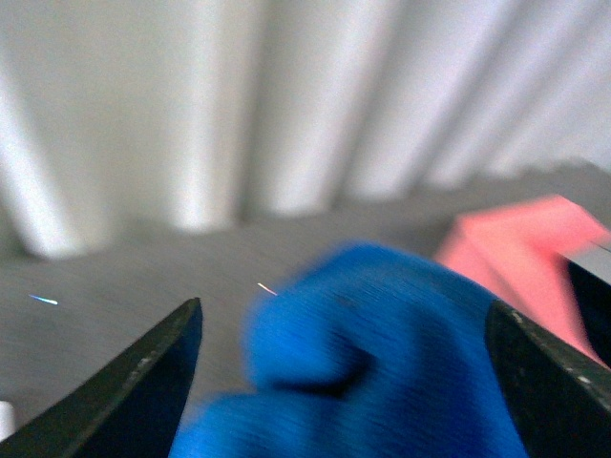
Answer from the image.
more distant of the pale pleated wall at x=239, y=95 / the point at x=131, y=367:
pale pleated wall at x=239, y=95
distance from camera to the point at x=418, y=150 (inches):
22.5
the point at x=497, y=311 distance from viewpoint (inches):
3.8
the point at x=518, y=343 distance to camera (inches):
3.4
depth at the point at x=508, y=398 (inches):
3.6
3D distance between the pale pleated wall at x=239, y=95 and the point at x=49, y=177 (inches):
8.3
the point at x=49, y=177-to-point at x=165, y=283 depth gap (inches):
3.8
